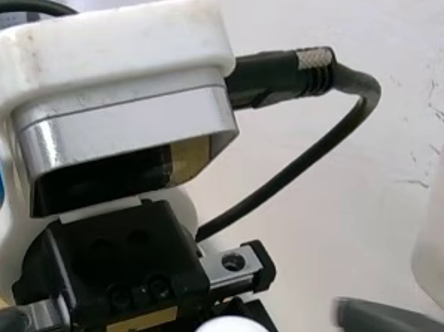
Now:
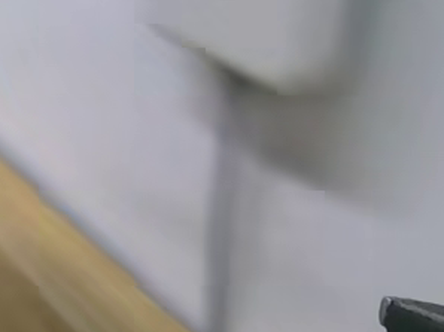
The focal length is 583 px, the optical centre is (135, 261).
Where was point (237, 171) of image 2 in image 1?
out of view
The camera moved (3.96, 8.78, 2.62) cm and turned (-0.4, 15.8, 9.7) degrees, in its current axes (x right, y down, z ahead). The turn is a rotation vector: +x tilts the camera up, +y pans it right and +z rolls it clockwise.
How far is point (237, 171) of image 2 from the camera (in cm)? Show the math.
Match in image 1: out of view, so can't triangulate
Depth ≈ 25.6 cm
